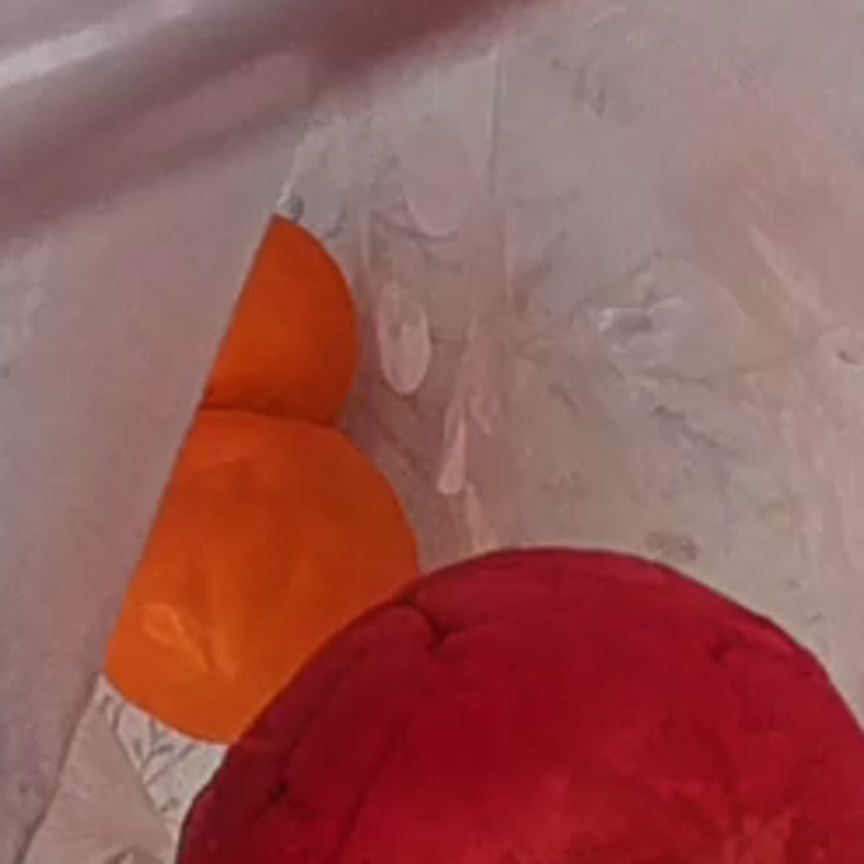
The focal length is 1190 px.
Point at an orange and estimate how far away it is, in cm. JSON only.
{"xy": [285, 536], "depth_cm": 24.0}
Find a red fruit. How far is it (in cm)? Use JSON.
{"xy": [557, 792], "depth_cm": 6.7}
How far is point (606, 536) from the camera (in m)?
0.298
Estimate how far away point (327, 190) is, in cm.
36.8
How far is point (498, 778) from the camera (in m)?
0.068
